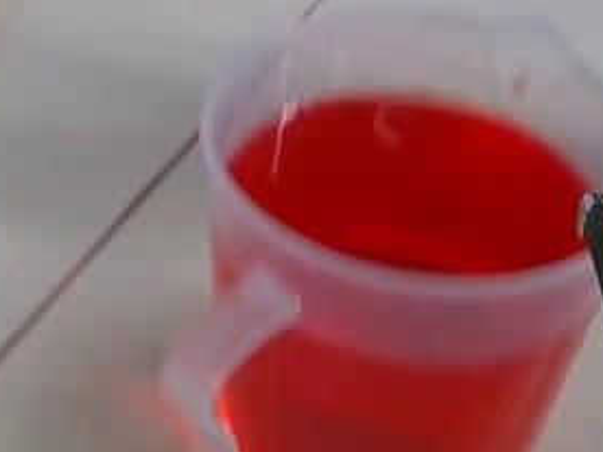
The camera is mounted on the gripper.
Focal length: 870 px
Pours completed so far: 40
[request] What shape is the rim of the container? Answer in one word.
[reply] Round
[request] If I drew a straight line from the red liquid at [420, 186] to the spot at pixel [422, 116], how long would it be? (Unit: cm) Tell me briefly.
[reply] Straight line: 1.7 centimeters.
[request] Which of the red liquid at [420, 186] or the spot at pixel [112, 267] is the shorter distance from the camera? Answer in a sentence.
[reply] It looks like the red liquid at [420, 186] is nearer.
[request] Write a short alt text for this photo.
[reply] A translucent plastic jug of red liquid stands on a pale tiled surface.
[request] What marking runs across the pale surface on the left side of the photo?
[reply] A thin, dark diagonal line
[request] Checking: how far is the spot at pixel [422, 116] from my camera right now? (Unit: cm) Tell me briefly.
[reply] About 20.7 centimeters.
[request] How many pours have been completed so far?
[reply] 40 pours
